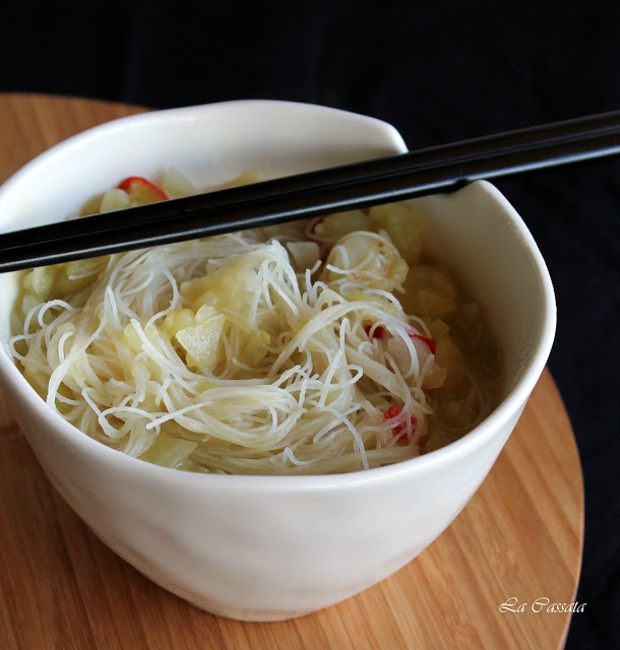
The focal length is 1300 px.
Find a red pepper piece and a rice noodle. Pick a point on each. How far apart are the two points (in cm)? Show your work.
Red pepper piece: pixel (142, 190), depth ≈ 31.2 cm
Rice noodle: pixel (247, 369), depth ≈ 28.4 cm
Gap across the image ≈ 5.0 cm
Depth gap = 31.2 − 28.4 = 2.8 cm
Straight-line distance = √(gap across the image² + depth gap²) = √(5.0² + 2.8²) = 5.7 cm
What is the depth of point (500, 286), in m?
0.29
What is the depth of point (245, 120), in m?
0.31
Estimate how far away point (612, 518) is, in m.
0.41
